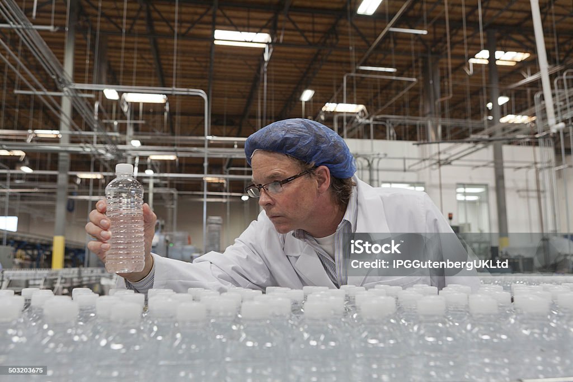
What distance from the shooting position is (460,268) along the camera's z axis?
4.78ft

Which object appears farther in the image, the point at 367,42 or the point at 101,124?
the point at 367,42

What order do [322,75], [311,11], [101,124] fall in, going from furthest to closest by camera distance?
[322,75], [311,11], [101,124]

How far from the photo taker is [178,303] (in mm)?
670

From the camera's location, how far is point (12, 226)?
771cm

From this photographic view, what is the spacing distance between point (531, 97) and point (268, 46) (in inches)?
289

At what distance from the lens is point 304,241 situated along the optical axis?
1544 millimetres

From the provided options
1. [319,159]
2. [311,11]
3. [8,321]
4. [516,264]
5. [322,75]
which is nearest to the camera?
[8,321]

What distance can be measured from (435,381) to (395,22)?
8.67 metres

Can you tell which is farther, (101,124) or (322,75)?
(322,75)

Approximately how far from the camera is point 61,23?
808 cm

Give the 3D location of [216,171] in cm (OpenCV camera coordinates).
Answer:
(-270, -74, 1720)

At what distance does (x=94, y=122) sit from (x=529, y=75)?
8876mm

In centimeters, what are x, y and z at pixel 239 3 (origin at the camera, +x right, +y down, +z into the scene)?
(-83, -329, 781)

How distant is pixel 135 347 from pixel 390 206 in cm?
114

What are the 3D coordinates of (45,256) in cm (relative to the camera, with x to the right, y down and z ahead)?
(-576, 158, 1061)

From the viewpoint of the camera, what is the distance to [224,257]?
1.52 meters

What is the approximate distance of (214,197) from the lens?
54.9 feet

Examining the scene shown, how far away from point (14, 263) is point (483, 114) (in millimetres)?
12068

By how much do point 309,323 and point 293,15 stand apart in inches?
325

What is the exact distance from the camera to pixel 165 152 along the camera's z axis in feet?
22.9

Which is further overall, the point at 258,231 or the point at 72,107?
the point at 72,107

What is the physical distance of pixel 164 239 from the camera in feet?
27.6
